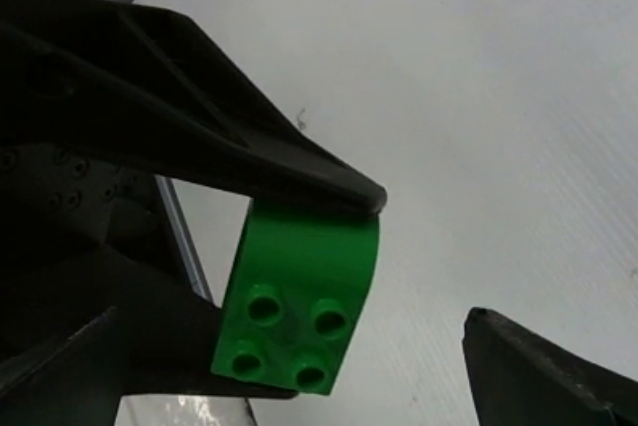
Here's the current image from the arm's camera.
i wonder if the green lego at column 299, row 291 is wider than 2 inches
Reply YES or NO.
=> NO
Distance of the green lego at column 299, row 291 from the lens? Roughly is fine.
=> It's 6 inches away.
